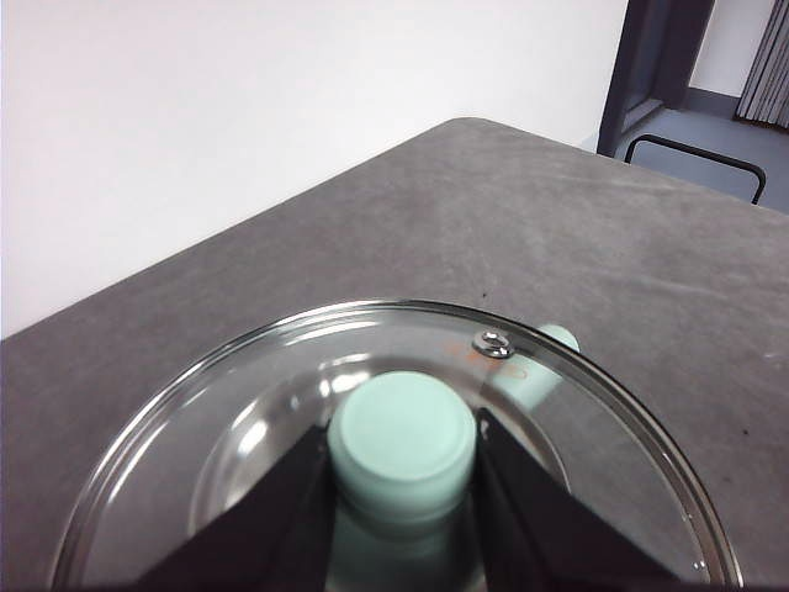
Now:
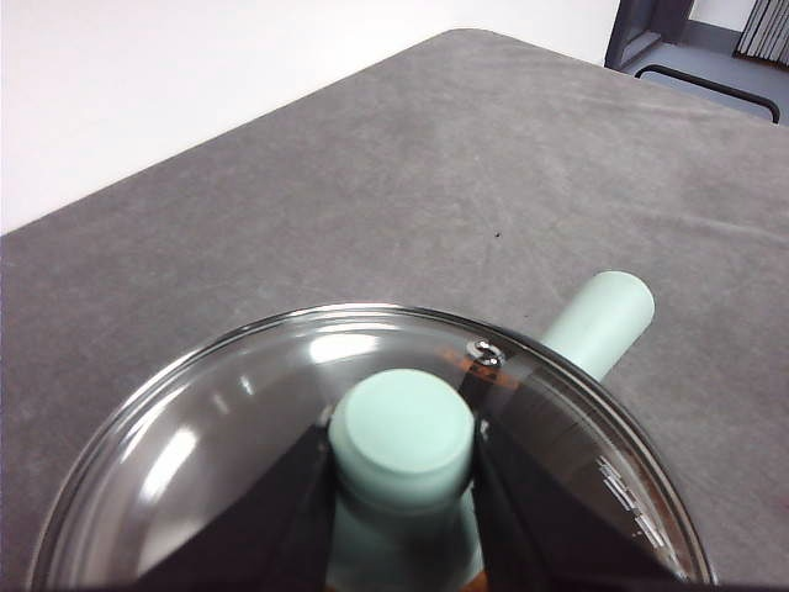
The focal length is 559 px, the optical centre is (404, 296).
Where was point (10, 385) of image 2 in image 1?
[98, 413]
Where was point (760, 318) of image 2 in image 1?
[699, 364]
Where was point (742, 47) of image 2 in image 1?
[741, 111]
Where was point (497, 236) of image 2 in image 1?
[484, 295]
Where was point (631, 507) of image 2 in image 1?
hidden
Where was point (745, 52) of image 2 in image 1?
[744, 116]
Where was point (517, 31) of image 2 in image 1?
[512, 115]
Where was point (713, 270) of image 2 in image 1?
[662, 324]
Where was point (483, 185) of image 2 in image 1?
[474, 253]
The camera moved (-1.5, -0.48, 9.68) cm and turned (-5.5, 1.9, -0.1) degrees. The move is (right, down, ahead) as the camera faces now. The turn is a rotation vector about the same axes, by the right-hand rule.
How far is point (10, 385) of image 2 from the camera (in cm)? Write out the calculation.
In image 1: (98, 413)
Lens distortion: small
With the camera's turn undone = (98, 413) rotated by (5.5, -1.9, 0.1) degrees = (78, 359)
Disparity in x = 78 - 10 = 68 px
Pixels from centre = 78 - 404 = -326 px
Depth = (focal length * move right - pixels from centre * move ahead) / disparity = (559 * (-1.5) - (-326) * 9.68) / 68 = (-838.5 - (-3155.68)) / 68 = 2317.18 / 68 = 34.1 cm
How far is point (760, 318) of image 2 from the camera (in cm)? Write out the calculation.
In image 1: (699, 364)
Lens distortion: small
With the camera's turn undone = (699, 364) rotated by (5.5, -1.9, 0.1) degrees = (674, 310)
Disparity in x = 674 - 760 = -86 px
Pixels from centre = 674 - 404 = 270 px
Depth = (focal length * move right - pixels from centre * move ahead) / disparity = (559 * (-1.5) - 270 * 9.68) / (-86) = (-838.5 - 2613.6) / (-86) = -3452.1 / (-86) = 40.1 cm
